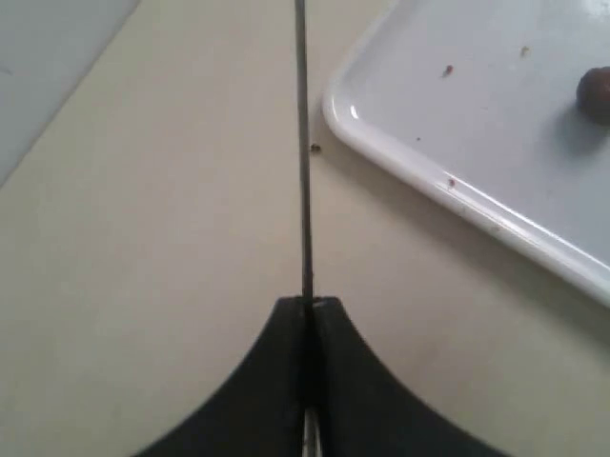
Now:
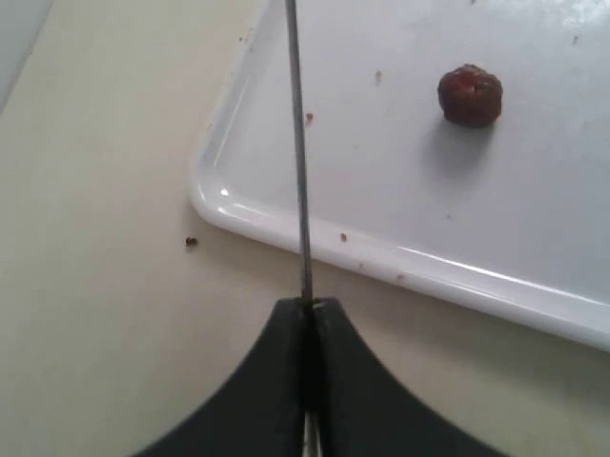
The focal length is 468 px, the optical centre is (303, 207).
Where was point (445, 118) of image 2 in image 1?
[577, 107]
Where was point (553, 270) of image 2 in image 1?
out of view
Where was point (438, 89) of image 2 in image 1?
[581, 80]
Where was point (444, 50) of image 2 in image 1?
[592, 46]
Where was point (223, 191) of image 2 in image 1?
[353, 112]
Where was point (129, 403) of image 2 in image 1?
[230, 259]
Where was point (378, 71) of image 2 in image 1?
[526, 47]
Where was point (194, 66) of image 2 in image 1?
out of view
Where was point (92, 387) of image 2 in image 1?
[201, 237]
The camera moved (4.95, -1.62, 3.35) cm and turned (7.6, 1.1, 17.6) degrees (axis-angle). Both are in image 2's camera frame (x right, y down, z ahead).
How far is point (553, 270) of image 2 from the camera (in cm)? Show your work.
Match in image 1: out of view, so can't triangulate
Depth ≈ 17.8 cm
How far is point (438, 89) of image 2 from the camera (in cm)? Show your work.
Match in image 1: (581, 80)
Lens distortion: small
With the camera's turn undone = (581, 80) rotated by (-7.6, -1.1, -17.6) degrees = (520, 72)
Parallax in x = 520 - 438 = 82 px
Pixels from centre = 520 - 303 = 217 px
Depth = (focal length · move right - pixels from centre · move ahead) / parallax = (468 · 4.95 - 217 · 3.35) / 82 = (2316.6 - 726.95) / 82 = 1589.65 / 82 = 19.4 cm
